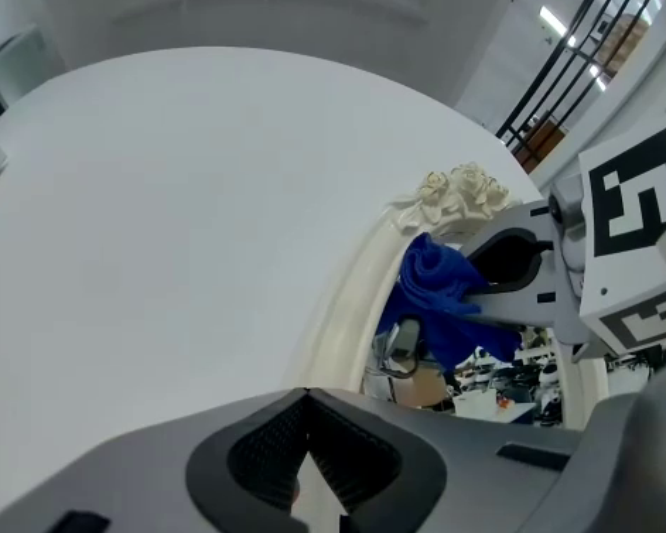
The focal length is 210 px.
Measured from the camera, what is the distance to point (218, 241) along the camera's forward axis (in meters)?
0.167

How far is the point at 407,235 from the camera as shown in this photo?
20.0 centimetres

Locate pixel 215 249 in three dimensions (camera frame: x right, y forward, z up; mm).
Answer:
(-98, 163, 16)

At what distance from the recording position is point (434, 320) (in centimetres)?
15.8

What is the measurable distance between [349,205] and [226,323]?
6.03 inches

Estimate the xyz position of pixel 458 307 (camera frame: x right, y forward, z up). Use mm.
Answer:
(92, 144, -28)

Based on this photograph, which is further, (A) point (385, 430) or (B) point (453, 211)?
(B) point (453, 211)

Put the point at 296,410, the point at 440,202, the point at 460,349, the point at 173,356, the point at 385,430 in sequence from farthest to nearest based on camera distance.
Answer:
the point at 440,202 > the point at 460,349 > the point at 173,356 > the point at 296,410 > the point at 385,430

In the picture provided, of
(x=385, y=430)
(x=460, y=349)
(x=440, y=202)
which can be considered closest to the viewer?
(x=385, y=430)

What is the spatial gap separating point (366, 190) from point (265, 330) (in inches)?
6.76

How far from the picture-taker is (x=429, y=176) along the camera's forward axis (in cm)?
23.3

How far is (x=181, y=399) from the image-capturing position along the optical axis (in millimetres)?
108

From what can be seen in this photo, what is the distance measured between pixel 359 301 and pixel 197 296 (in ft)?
0.411

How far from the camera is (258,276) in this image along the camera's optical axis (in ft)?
0.524

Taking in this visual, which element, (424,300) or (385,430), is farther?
(424,300)

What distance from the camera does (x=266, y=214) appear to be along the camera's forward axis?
7.35 inches

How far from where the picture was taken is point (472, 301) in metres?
0.148

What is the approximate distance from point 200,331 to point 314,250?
11.0cm

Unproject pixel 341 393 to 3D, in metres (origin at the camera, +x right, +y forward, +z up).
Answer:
(0.005, 0.096, -0.063)

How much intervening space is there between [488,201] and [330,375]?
29.0 centimetres

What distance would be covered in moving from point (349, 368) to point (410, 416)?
0.071 metres

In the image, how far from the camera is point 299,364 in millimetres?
134

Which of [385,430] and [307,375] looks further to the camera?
[307,375]
